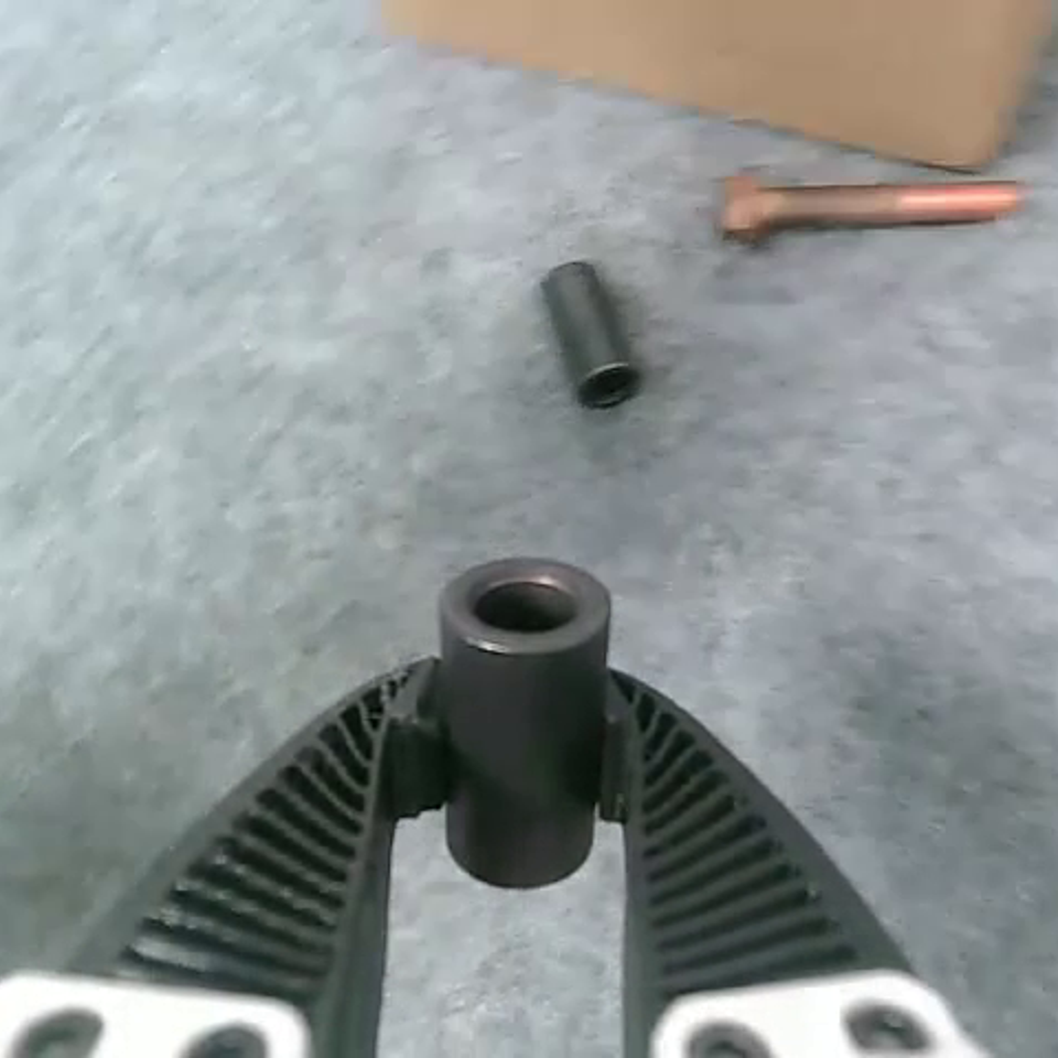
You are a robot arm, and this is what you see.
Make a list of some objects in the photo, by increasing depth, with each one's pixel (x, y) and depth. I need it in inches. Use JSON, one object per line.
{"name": "cardboard box", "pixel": [940, 82], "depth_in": 9.3}
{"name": "copper bolt", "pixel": [752, 210], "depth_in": 9.8}

